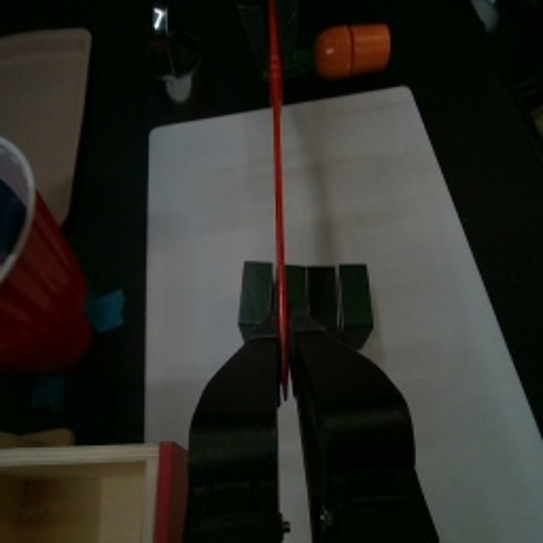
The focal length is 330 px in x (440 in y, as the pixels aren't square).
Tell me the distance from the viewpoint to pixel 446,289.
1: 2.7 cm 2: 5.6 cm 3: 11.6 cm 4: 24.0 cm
4
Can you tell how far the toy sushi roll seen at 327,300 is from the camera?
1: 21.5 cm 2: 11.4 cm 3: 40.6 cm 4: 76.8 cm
1
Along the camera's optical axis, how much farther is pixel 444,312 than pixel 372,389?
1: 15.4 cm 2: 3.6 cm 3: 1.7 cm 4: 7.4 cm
1
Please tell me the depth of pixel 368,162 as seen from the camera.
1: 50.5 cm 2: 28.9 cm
2
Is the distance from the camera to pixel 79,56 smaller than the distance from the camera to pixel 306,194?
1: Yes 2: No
2
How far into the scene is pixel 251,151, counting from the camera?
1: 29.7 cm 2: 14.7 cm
1
